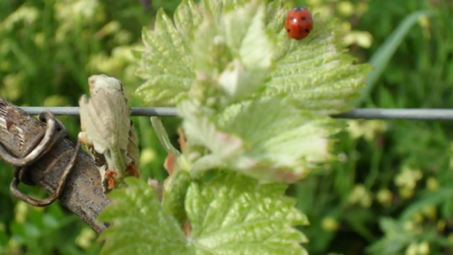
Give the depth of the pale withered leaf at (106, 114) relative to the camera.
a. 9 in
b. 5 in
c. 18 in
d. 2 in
b
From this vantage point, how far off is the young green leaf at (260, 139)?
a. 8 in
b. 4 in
b
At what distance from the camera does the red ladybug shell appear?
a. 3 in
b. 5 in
b
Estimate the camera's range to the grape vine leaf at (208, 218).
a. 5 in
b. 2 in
a
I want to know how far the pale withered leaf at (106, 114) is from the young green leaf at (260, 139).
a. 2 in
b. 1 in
b
